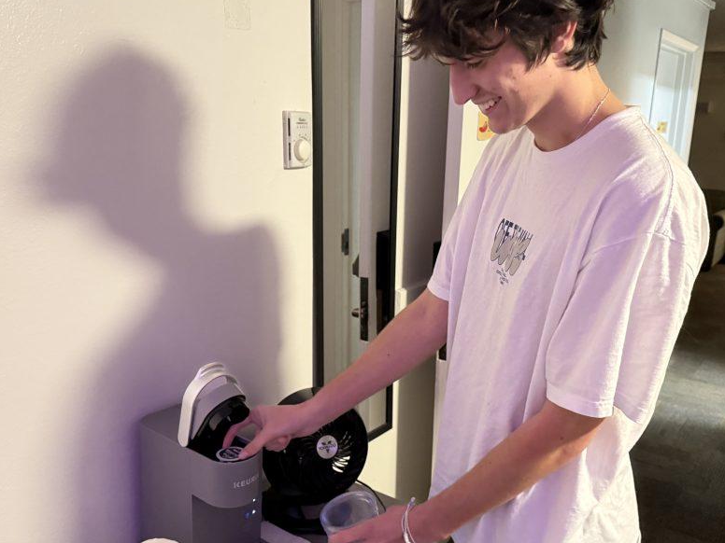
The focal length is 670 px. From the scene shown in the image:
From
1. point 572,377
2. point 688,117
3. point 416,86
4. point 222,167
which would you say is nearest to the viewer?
point 572,377

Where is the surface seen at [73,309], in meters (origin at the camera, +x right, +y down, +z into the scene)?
(-0.45, 0.06, 1.05)

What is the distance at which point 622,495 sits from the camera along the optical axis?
975mm

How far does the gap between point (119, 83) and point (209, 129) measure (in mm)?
184

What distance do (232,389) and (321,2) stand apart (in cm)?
80

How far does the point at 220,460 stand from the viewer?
1.05 m

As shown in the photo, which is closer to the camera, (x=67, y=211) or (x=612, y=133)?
(x=612, y=133)

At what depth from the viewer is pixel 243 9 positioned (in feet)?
4.00

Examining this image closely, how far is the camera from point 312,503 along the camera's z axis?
1305 millimetres

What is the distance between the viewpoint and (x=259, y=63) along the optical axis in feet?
4.16

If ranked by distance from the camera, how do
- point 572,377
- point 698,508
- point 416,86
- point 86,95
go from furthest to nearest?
point 698,508 > point 416,86 > point 86,95 > point 572,377

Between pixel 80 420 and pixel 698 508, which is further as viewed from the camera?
pixel 698 508

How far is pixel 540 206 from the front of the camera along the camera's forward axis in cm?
91

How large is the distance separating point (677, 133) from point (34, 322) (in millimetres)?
4516

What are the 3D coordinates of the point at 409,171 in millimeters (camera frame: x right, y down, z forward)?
(124, -263, 1767)

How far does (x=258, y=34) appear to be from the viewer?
125cm

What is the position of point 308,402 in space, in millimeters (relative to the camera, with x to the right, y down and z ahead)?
(-97, 238, 1198)

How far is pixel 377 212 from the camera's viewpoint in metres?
1.70

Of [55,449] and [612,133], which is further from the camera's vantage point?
[55,449]

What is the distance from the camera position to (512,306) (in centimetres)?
91

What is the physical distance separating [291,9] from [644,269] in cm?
86

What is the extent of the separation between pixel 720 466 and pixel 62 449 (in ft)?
9.56

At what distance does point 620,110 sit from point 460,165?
0.77 metres
